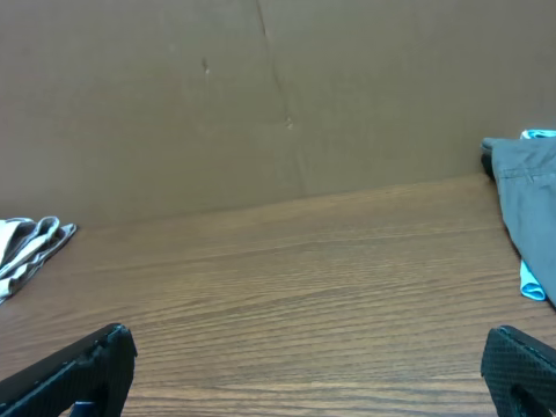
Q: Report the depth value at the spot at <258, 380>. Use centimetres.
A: Approx. 32.3 cm
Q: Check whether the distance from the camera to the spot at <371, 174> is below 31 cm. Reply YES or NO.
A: NO
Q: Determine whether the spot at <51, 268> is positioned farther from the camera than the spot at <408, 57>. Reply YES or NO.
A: YES
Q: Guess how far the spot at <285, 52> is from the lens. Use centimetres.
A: Approx. 53.9 cm
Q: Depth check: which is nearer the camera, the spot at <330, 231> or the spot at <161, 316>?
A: The spot at <161, 316>
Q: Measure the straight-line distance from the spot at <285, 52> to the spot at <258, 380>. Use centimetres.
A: Approx. 43.0 cm
